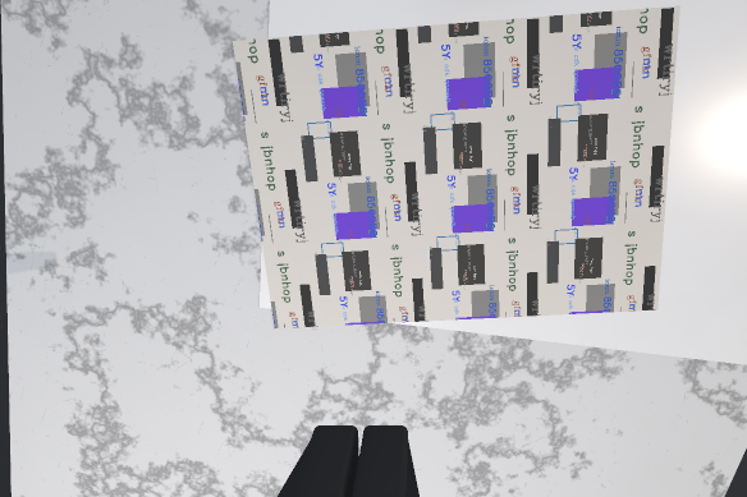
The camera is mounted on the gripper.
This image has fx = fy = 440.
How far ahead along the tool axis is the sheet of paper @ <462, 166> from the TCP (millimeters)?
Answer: 252 millimeters
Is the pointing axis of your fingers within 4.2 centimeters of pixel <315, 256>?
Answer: nope
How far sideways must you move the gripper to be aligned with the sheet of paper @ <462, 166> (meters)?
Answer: right by 0.045 meters
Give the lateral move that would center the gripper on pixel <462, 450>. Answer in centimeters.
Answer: right by 5.2 centimeters
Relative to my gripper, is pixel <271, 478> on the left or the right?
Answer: left
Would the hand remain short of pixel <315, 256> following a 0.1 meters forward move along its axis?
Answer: yep
